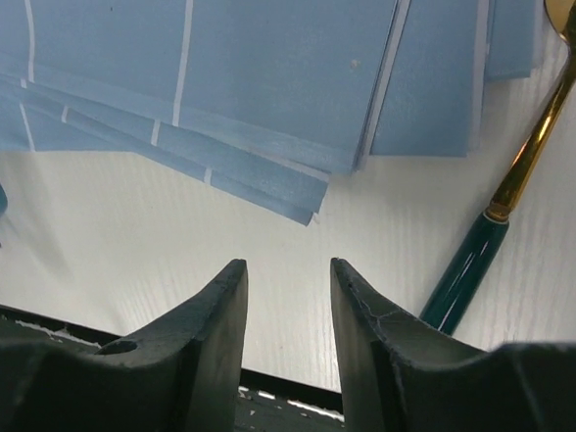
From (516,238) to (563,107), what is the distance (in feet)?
0.158

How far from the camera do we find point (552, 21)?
0.380 feet

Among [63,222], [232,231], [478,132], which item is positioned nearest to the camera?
[478,132]

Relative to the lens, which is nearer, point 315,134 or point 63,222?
point 315,134

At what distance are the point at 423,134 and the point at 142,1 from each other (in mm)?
115

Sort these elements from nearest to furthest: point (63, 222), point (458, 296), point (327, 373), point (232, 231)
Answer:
1. point (458, 296)
2. point (232, 231)
3. point (327, 373)
4. point (63, 222)

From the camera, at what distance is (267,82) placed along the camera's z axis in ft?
0.504

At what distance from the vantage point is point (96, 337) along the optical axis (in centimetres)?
31.1

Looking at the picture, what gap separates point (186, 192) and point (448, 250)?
122 mm

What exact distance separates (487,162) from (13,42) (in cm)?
21.0

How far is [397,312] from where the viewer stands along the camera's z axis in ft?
0.313

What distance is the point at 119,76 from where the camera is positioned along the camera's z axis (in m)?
0.177

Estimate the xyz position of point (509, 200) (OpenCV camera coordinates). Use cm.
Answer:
(7.5, -0.5, 14.1)

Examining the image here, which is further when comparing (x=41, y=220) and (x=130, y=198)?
(x=41, y=220)

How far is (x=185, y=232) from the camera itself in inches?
8.66

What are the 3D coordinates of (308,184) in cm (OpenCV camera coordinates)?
(0.8, -1.2, 16.3)

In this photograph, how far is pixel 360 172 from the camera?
0.538ft

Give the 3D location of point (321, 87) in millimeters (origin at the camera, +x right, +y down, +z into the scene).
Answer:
(12, -45, 148)

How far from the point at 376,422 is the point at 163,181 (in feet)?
0.549

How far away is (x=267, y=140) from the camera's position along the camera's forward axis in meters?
0.163

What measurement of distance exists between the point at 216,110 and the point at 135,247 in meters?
0.114

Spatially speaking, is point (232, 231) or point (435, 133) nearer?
point (435, 133)

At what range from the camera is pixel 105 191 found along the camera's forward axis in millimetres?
230
